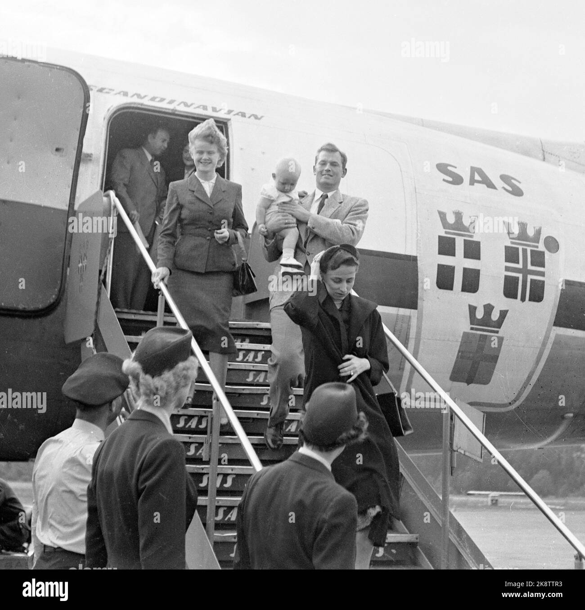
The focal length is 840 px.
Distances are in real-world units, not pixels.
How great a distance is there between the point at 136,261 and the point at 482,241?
2.85 metres

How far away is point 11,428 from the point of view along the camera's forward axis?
210 inches

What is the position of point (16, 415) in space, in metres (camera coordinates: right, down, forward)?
(-1.75, 0.70, 5.34)

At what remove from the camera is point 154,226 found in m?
6.49

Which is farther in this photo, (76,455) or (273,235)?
(273,235)

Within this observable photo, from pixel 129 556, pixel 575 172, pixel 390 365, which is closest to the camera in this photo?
pixel 129 556

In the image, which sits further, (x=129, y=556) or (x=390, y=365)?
(x=390, y=365)

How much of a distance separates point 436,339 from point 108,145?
2.95 meters

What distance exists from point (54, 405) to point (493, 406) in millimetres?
3712

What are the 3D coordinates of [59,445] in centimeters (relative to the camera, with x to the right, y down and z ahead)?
(-86, 52, 312)

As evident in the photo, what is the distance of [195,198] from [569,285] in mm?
3785

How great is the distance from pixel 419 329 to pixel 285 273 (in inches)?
87.9

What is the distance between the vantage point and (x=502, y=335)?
7.02 metres

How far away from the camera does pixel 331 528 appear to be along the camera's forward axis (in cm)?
231

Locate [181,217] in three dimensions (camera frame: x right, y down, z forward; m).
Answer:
(-0.65, -0.51, 4.95)

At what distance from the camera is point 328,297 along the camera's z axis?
374 centimetres

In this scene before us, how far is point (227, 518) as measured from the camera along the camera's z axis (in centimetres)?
454

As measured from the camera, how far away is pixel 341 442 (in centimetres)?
256

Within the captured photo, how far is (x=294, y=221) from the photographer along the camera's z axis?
4.87m

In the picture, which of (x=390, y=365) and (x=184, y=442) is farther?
(x=390, y=365)

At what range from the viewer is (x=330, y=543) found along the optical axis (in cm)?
230

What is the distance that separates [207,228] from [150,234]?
1583 mm

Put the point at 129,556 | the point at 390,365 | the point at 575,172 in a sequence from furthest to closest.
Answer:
the point at 575,172 > the point at 390,365 > the point at 129,556
